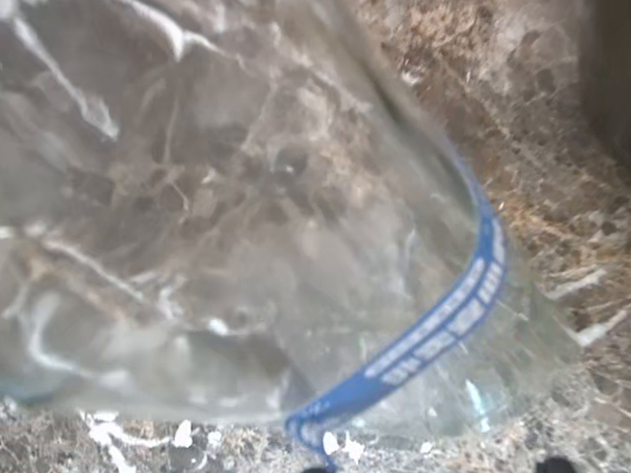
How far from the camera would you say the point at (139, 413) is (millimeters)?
286 millimeters, roughly.

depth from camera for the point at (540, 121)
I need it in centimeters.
23.0 centimeters or so.

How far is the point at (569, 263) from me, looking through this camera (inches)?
I'd say 8.6 inches.

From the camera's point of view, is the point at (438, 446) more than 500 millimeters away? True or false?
false

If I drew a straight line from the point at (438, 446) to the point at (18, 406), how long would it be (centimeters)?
About 19.5 centimeters, straight-line.

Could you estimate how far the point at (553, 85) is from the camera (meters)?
Maybe 0.230 meters.

